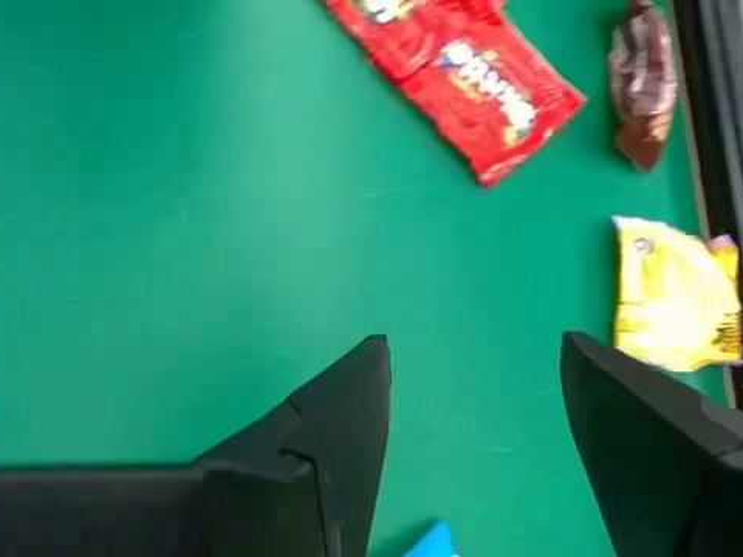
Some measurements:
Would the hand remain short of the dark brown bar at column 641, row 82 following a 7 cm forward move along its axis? Yep
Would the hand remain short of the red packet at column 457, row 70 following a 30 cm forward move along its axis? Nope
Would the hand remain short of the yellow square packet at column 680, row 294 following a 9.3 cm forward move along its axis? Yep
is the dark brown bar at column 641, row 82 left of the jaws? Nope
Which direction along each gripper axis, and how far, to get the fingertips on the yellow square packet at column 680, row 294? Right 11.5 cm / down 3.9 cm / forward 13.0 cm
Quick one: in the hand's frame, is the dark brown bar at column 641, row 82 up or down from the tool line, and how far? Up 5.8 cm
